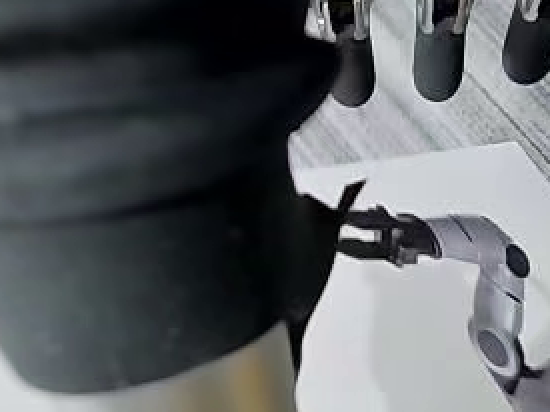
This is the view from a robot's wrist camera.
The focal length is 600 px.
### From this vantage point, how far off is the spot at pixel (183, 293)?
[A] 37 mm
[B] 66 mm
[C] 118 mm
[B] 66 mm

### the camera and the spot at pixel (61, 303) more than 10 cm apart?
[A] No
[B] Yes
[A] No

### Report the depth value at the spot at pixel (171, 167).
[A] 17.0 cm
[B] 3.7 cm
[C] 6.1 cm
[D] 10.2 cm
[C] 6.1 cm

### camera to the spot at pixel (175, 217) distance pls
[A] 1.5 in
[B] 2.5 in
[B] 2.5 in

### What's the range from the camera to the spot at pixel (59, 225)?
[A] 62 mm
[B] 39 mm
[A] 62 mm

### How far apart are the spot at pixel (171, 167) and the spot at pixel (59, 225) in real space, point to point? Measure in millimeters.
12 mm

